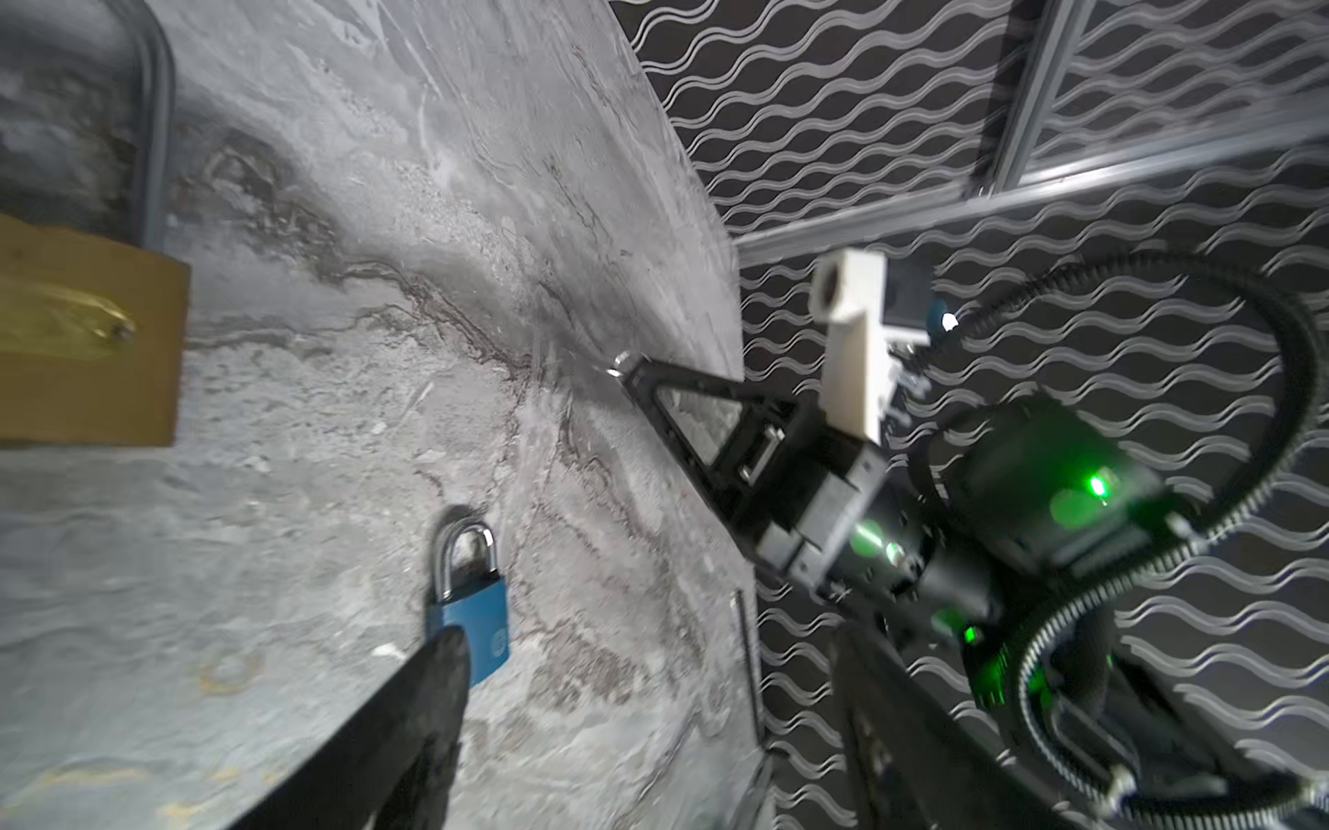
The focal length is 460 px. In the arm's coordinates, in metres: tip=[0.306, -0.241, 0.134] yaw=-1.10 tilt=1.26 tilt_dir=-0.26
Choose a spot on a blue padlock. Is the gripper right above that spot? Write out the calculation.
Blue padlock: at (473, 606)
Going straight down, the gripper lands at: (286, 622)
Gap right in the image ≈ 0.063 m
Gap up in the image ≈ -0.001 m
Image right, in the arm's axes = (cos(yaw), sin(yaw)) = (cos(-1.10), sin(-1.10)) = (0.454, -0.891)
Image up, in the arm's axes = (-sin(yaw), cos(yaw)) = (0.891, 0.454)
Move = gap right × image right + gap up × image up = 0.063 × (0.454, -0.891) + (-0.001) × (0.891, 0.454) = (0.028, -0.057) m
Goal = tip + move = (0.306, -0.241) + (0.028, -0.057) = (0.334, -0.298) m
Distance to move = √(0.028² + (-0.057)²) = 0.064 m
Lined up (within 0.02 m)? 0.064 ≥ 0.02, so no
